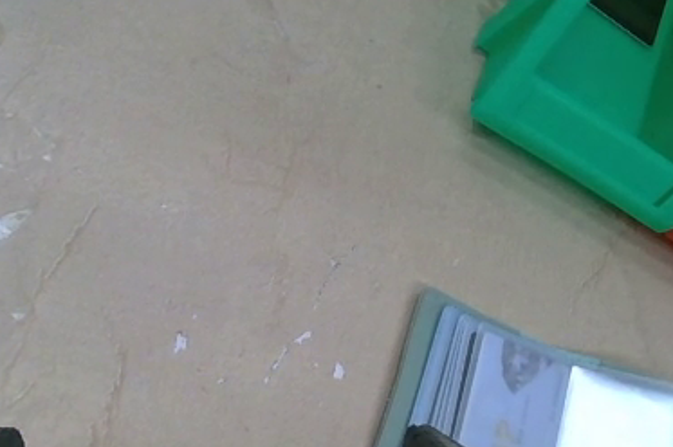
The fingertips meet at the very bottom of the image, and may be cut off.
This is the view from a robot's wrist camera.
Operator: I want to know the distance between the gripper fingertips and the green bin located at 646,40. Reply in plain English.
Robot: The green bin located at 646,40 is 0.378 m away.
